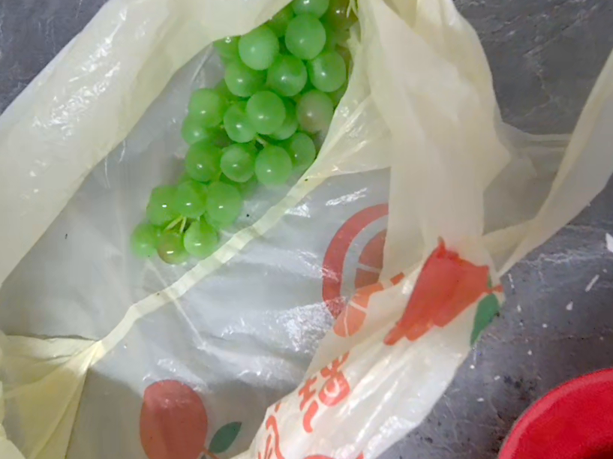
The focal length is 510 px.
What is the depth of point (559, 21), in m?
0.236
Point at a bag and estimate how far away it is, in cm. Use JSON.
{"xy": [55, 364], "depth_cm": 30.5}
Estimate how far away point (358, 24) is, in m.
0.235
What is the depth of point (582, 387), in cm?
16.7
